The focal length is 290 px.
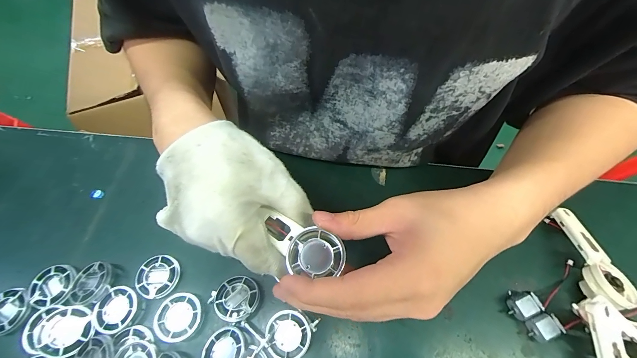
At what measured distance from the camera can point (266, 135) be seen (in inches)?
12.64

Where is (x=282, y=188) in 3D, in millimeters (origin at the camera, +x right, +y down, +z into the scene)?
(-25, 7, 203)

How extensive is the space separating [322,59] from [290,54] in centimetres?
2.4

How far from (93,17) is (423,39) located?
4.605ft

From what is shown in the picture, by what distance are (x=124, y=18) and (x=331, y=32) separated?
0.214 metres

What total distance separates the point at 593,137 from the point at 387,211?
0.620 feet

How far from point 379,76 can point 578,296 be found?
0.268 m

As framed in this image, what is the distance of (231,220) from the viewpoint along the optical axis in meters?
0.176

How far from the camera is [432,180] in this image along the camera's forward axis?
12.65 inches

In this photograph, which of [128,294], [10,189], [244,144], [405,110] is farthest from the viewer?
[10,189]

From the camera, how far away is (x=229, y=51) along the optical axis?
223mm

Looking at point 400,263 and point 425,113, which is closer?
point 400,263

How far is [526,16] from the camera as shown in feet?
0.565

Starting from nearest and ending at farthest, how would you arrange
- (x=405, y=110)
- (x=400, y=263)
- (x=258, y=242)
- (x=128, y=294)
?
(x=400, y=263) → (x=258, y=242) → (x=405, y=110) → (x=128, y=294)

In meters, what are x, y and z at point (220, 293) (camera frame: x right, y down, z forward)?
(-0.088, 0.104, 0.258)

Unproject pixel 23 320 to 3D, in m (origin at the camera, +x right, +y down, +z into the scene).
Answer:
(-0.270, 0.129, 0.262)

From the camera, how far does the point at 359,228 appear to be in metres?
0.192

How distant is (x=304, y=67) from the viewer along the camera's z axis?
0.222m

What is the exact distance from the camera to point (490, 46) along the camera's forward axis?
0.187 m

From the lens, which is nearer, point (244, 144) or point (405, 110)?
point (244, 144)

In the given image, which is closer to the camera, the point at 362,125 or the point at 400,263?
the point at 400,263

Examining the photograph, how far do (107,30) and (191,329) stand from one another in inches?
11.98

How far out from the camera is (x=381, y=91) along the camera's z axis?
0.235 m
